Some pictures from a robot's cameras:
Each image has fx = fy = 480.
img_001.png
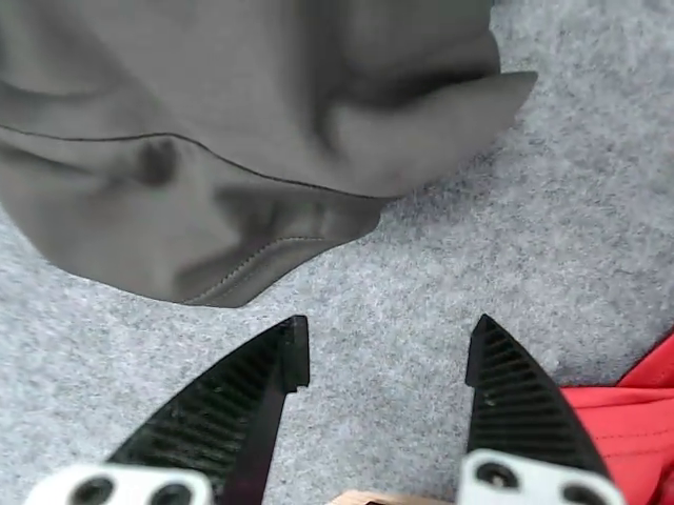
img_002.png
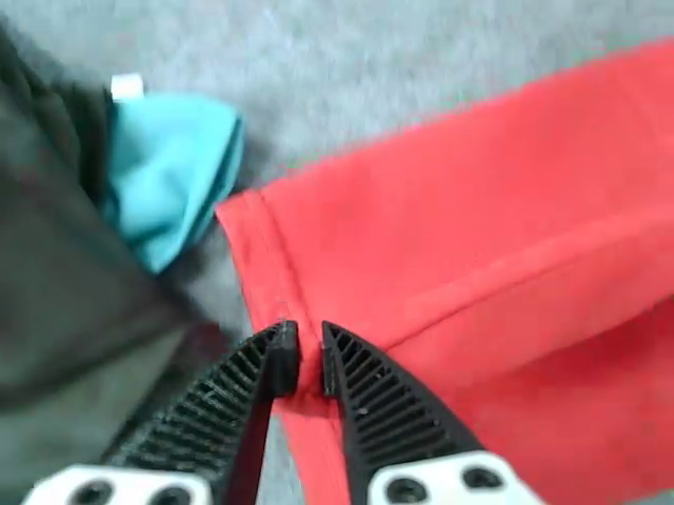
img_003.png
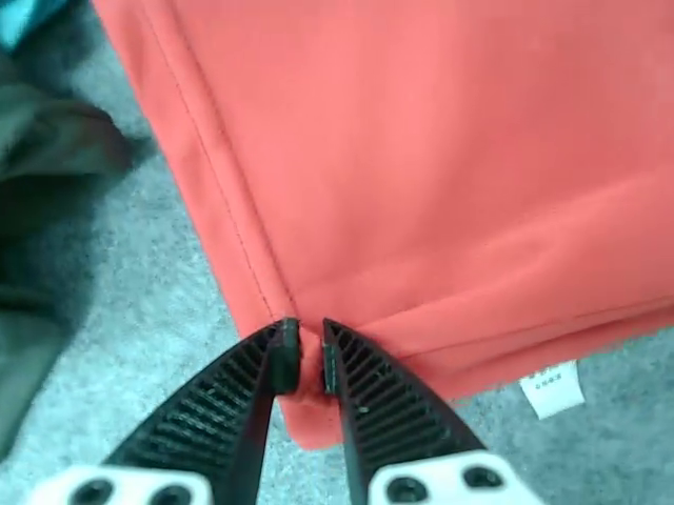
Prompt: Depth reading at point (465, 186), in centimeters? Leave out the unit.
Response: 12

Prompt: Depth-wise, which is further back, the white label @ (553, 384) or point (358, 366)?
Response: white label @ (553, 384)

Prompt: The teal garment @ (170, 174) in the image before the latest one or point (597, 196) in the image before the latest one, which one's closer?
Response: point (597, 196) in the image before the latest one

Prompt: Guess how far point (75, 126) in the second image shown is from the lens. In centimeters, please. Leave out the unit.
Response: 20

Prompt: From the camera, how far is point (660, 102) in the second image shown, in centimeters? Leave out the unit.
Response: 17

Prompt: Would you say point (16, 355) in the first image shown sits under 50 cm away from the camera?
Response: Yes

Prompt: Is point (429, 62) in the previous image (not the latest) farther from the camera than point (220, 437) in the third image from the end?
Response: Yes

